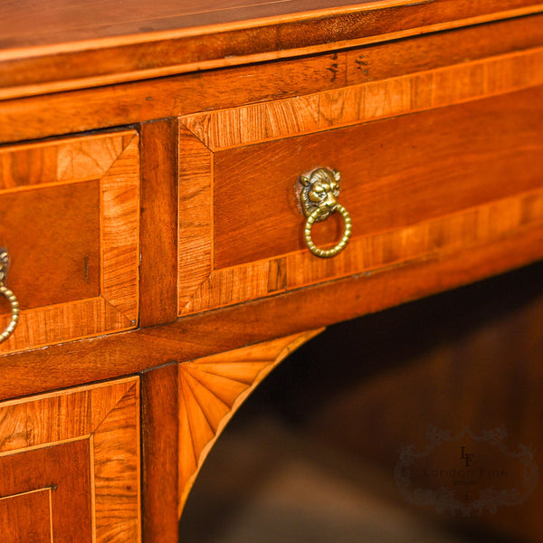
> How far is the brass hardware at (323, 207) from where the picture was taken?
(A) 36.2 inches
(B) 24.4 inches
(C) 16.5 inches
(D) 11.1 inches
(A) 36.2 inches
> Can you tell if the vertical wooden divider at (159, 222) is more than 50 inches away from the camera?
(A) No
(B) Yes
(A) No
> How far off is the surface at (26, 300) from whoever took this picture?
(A) 15.6 inches
(B) 33.5 inches
(B) 33.5 inches
> Depth reading at the surface at (113, 194)?
(A) 17.8 inches
(B) 33.4 inches
(B) 33.4 inches
> The surface at (351, 353) — depth?
(A) 26.5 inches
(B) 37.3 inches
(C) 73.6 inches
(D) 52.4 inches
(D) 52.4 inches
> Depth of the surface at (277, 74) from the viewer?
(A) 143.5 inches
(B) 34.6 inches
(C) 70.5 inches
(D) 17.0 inches
(B) 34.6 inches
> Report the point-to-point distance between the surface at (113, 194) and the brass hardware at (323, 207).
(A) 2.0 inches
(B) 5.6 inches
(C) 9.5 inches
(D) 3.4 inches
(B) 5.6 inches
